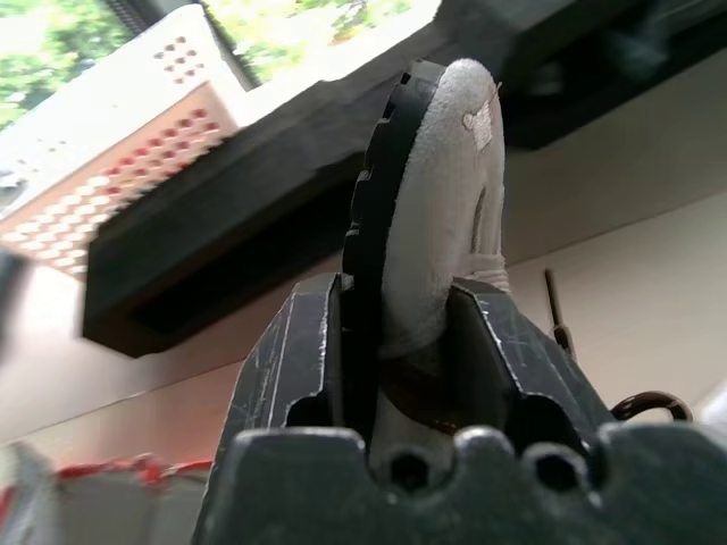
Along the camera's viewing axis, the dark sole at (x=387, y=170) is 3in out.
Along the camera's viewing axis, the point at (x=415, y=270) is 3in out.
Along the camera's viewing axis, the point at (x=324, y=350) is 3in out.
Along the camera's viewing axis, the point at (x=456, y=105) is 3in out.
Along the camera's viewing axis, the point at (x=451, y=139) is 3in out.
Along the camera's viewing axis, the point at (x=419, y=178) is 3in out.
